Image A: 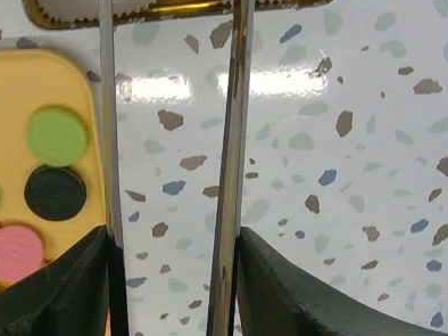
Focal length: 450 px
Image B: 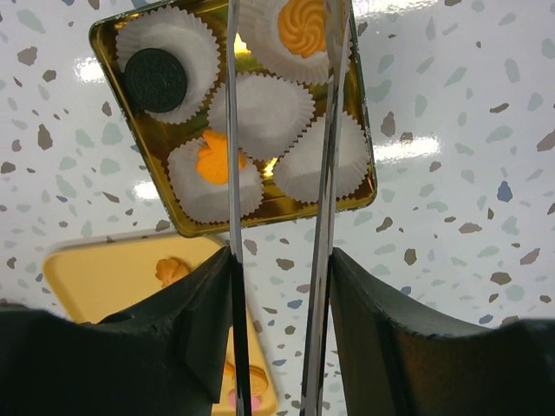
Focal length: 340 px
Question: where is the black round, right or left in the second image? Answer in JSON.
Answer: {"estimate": "left"}

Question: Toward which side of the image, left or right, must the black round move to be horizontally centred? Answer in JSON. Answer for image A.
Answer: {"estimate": "right"}

